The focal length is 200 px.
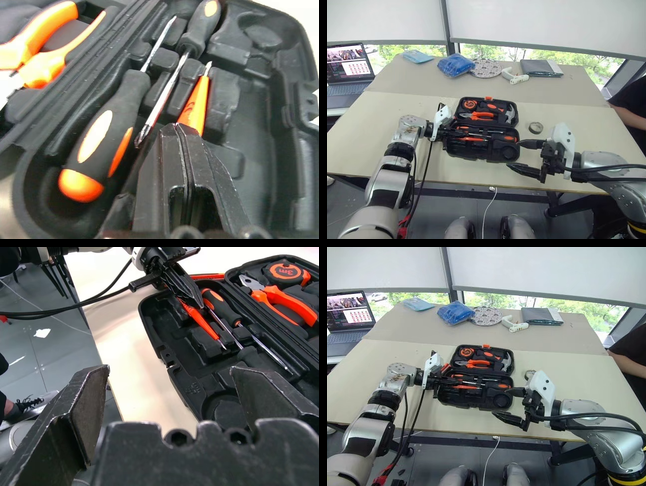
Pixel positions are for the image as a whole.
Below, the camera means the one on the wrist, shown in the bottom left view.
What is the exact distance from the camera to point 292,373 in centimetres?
21.1

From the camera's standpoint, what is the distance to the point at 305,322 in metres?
0.259

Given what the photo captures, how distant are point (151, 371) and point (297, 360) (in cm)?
16.6

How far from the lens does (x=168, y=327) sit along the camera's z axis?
288 millimetres

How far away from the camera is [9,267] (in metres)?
0.236

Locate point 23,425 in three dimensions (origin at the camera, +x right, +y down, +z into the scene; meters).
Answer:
(-0.259, 0.118, 0.379)

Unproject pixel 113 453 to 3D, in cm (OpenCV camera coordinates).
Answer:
(-1.0, 2.0, 4.5)

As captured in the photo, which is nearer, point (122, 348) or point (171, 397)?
point (171, 397)

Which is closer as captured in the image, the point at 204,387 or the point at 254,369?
the point at 254,369

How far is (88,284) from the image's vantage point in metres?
0.399

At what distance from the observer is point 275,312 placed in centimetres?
25.7

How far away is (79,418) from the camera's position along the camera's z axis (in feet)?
0.209

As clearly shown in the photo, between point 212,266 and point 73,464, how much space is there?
406mm

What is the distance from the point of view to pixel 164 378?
246 millimetres

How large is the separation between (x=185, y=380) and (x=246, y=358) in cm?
7.6

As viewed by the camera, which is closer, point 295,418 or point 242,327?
point 295,418

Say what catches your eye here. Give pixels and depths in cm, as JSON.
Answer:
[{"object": "slim orange screwdriver", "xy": [202, 321], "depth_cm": 26.7}]

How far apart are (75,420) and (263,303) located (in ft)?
0.958
